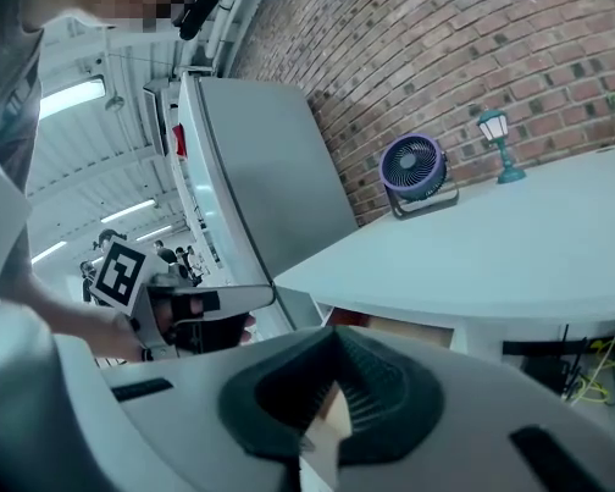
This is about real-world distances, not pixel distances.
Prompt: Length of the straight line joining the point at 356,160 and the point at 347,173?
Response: 0.090 m

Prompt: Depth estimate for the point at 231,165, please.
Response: 0.554 m

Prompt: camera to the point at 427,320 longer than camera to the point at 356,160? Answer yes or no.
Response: no

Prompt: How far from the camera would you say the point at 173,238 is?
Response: 5.434 m

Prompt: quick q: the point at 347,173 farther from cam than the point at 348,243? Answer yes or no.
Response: yes

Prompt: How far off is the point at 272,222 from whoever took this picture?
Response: 0.613 m

